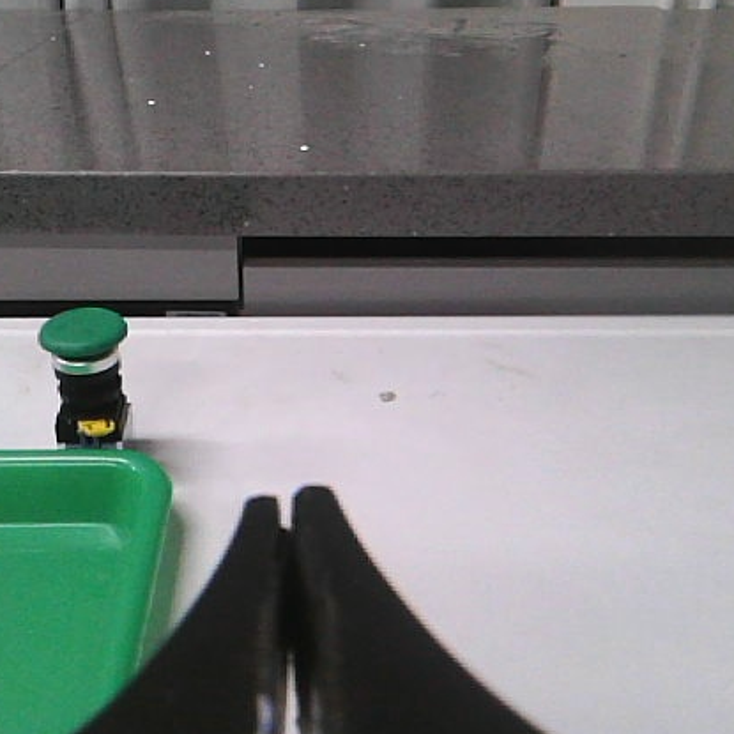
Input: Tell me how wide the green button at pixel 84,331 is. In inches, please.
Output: 1.5
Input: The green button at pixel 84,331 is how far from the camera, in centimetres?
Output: 38.3
